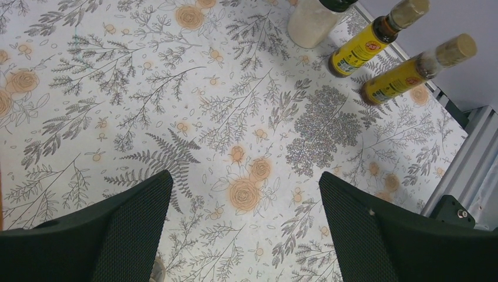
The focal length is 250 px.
1. How much space is there between your fingertips and the white bottle? (in millimeters) Answer in JSON.
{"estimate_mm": 281}
